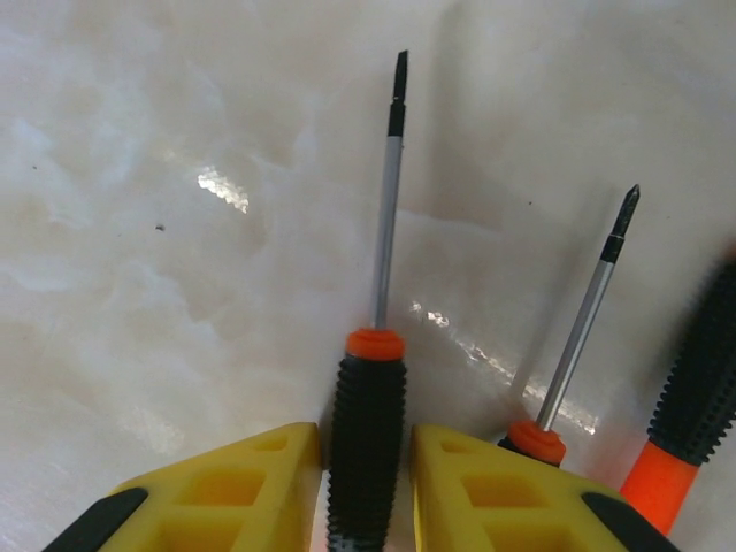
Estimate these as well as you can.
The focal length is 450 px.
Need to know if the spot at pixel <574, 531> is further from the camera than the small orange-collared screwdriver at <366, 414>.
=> no
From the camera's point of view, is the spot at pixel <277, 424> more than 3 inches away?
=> yes
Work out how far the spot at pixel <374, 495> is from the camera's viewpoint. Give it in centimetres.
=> About 8.5 centimetres from the camera.
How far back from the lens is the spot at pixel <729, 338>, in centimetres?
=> Somewhere near 8.8 centimetres.
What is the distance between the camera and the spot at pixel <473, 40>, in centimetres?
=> 8.6 centimetres from the camera.
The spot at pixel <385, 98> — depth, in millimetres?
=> About 86 millimetres from the camera.
